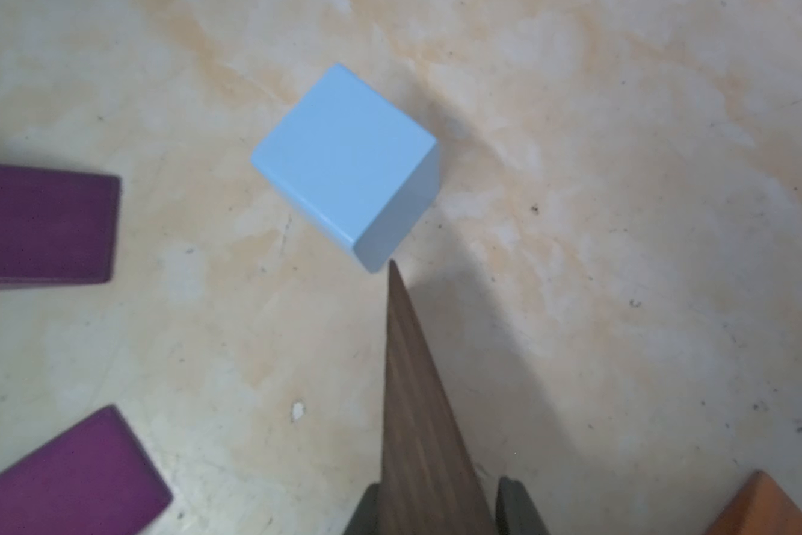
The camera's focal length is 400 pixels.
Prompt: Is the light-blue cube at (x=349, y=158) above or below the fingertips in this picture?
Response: above

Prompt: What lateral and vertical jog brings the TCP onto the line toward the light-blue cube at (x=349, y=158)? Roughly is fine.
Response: 2 cm to the left, 7 cm up

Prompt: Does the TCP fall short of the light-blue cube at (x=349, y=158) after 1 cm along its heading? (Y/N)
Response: Y

